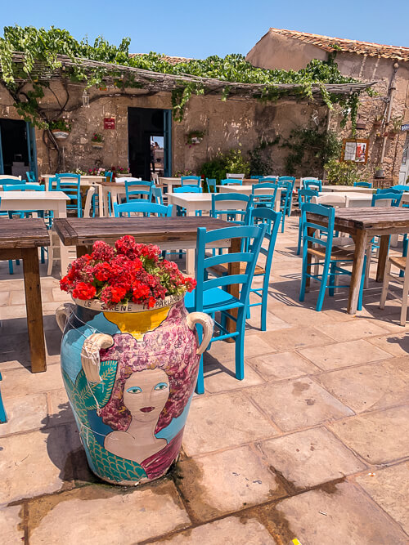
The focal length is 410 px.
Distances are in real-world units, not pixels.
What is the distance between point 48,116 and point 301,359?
934 cm

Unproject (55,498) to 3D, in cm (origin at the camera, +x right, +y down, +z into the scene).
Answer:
(-54, 83, 149)

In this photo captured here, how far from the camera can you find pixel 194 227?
284 centimetres

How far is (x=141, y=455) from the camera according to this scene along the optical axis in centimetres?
149

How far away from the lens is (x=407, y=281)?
3293mm

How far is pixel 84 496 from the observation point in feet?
4.93

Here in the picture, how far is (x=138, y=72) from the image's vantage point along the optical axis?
920 cm

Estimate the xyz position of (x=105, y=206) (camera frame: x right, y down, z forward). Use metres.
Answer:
(-1.70, -1.13, 7.00)

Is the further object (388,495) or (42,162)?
(42,162)

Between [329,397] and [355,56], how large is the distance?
1238 centimetres

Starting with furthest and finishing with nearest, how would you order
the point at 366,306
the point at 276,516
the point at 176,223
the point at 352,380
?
the point at 366,306
the point at 176,223
the point at 352,380
the point at 276,516

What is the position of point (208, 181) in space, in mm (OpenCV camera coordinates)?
(74, -1819, 8195)

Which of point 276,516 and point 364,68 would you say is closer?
point 276,516

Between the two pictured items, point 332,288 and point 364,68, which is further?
point 364,68

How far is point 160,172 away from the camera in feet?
46.8

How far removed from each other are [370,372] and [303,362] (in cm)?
40

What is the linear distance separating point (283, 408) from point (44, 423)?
1.18m

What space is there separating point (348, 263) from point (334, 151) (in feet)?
28.9

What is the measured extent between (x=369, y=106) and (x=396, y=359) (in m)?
11.7

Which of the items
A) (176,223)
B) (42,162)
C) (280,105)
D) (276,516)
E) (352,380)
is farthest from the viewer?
(280,105)

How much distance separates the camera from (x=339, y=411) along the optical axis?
6.89ft

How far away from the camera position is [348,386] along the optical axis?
235 centimetres

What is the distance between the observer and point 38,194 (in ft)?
14.7
